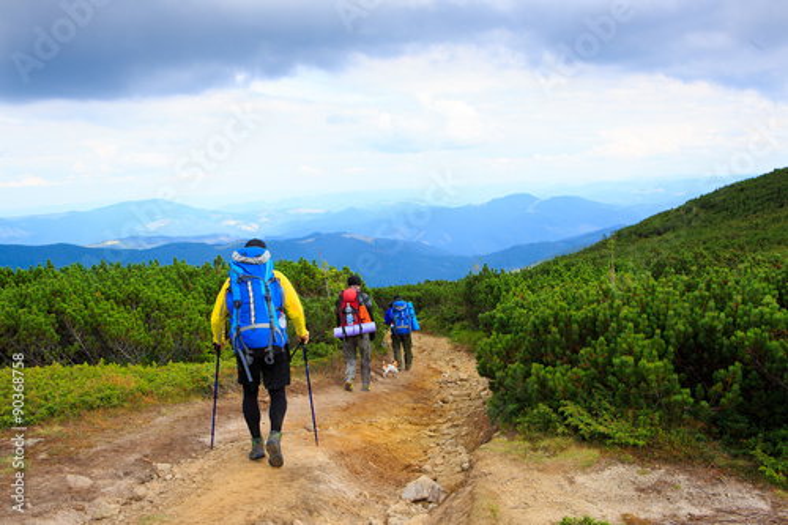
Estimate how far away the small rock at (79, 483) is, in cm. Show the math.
Edge pixels: (66, 482), (93, 482)
True span ≈ 25.1 cm
Span in pixels = 93 - 66 = 27 px
Focal length ≈ 500 px
Depth = focal length × true span / span in pixels = 500 × 25.1 / 27 = 464.8 cm
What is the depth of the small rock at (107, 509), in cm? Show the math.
Edge pixels: (92, 511), (120, 509)
True span ≈ 24.9 cm
Span in pixels = √((120 - 92)² + (511 - 509)²) = 28 px
Depth = focal length × true span / span in pixels = 500 × 24.9 / 28 = 444.6 cm
